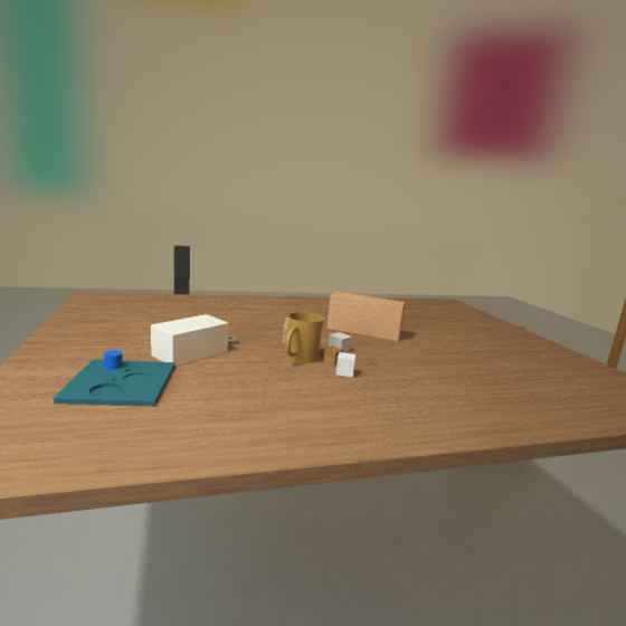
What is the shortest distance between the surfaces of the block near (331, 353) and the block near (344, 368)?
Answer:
approximately 1.0 in
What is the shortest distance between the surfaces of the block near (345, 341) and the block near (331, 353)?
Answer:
approximately 1.4 in
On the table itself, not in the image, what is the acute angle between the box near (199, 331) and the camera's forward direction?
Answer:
approximately 38°
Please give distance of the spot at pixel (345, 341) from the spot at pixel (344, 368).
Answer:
approximately 5.2 in
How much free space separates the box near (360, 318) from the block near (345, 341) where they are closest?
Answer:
approximately 4.8 in
